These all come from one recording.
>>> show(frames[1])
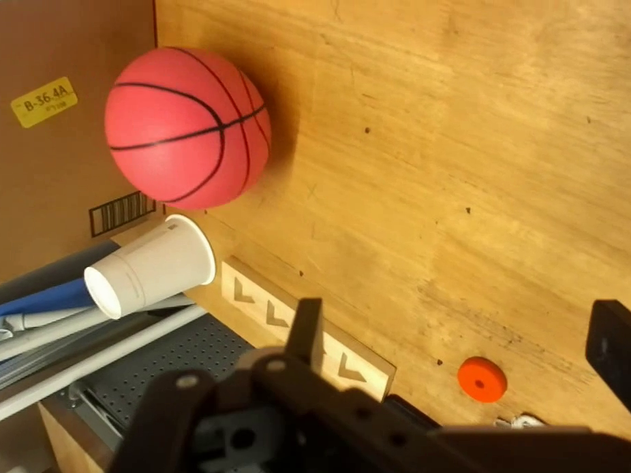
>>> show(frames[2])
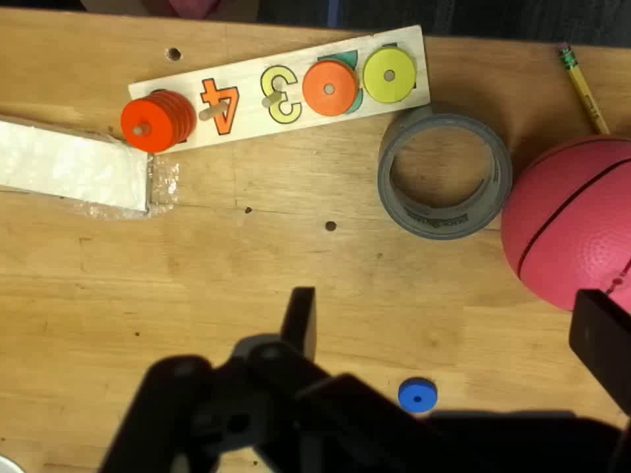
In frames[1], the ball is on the left.
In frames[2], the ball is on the right.
